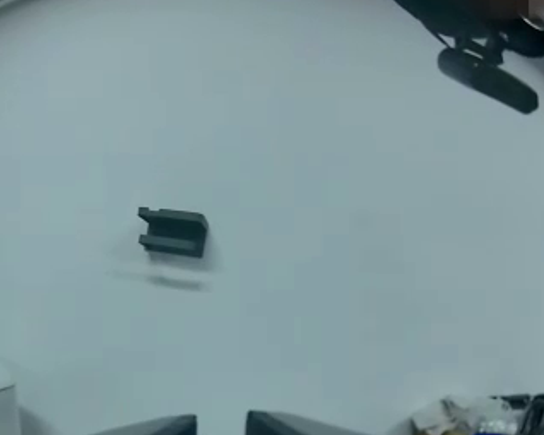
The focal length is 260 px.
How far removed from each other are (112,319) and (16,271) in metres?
0.428

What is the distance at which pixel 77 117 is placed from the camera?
78.1cm

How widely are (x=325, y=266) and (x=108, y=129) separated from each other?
2.674 feet

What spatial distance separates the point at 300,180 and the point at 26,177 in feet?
3.115

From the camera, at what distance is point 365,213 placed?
76.6 centimetres

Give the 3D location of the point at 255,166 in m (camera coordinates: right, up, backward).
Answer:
(-0.045, 0.147, -0.771)

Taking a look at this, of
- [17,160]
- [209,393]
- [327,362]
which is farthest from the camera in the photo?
[17,160]

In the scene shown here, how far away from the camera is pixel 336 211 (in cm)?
75.7

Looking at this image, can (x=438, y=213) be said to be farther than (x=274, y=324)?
Yes

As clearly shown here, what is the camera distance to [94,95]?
811 millimetres

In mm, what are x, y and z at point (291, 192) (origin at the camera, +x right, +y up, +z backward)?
(56, 70, -759)

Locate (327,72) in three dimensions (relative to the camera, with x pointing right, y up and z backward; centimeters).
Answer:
(20.1, 50.3, -90.2)

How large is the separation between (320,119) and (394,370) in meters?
0.781

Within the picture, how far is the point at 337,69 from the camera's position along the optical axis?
91.3 centimetres

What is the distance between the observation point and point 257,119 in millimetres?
817

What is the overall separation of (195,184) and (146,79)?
18.30 inches

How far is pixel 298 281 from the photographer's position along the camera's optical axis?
2.263 feet

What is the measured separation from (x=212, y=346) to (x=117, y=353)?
0.290 meters

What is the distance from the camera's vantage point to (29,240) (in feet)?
2.097

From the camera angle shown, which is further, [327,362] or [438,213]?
[438,213]

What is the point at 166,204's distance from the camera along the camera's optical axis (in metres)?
0.715

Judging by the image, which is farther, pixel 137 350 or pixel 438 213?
pixel 438 213

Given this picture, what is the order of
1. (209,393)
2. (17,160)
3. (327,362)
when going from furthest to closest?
(17,160) → (327,362) → (209,393)
